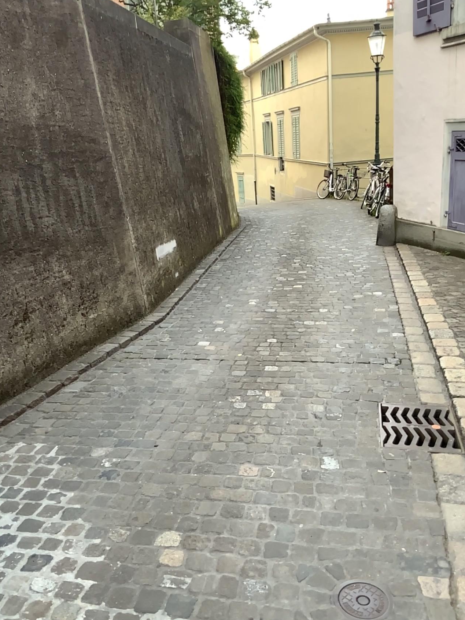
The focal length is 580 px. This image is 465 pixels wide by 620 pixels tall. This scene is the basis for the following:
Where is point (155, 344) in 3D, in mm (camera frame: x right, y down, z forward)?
(-599, 268, 4572)

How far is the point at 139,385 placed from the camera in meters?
3.79

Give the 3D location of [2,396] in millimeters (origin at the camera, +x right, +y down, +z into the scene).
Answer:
(-1403, 526, 3540)

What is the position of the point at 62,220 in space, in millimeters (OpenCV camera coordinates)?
(-1222, -644, 4202)

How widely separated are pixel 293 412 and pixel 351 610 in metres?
1.47

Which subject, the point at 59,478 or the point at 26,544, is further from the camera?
the point at 59,478

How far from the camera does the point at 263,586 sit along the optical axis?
6.49 feet

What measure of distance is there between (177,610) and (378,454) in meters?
1.30

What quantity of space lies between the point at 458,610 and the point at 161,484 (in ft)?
4.27

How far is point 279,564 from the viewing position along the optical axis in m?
2.08

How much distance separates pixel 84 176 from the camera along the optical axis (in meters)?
4.53

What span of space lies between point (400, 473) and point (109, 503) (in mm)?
1290

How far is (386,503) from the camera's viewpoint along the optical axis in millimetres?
2400

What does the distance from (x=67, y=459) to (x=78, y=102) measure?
2923 millimetres

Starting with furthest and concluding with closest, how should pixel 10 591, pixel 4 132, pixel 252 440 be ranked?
pixel 4 132 → pixel 252 440 → pixel 10 591

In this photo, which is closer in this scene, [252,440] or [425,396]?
[252,440]

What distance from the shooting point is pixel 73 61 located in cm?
454

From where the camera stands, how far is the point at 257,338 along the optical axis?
4.55 m

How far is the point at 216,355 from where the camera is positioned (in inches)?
167

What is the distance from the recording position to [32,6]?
4070 mm

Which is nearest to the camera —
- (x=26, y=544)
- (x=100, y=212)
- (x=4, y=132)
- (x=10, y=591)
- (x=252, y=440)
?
(x=10, y=591)

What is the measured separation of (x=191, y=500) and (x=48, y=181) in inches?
102

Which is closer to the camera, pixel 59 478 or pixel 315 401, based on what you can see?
pixel 59 478
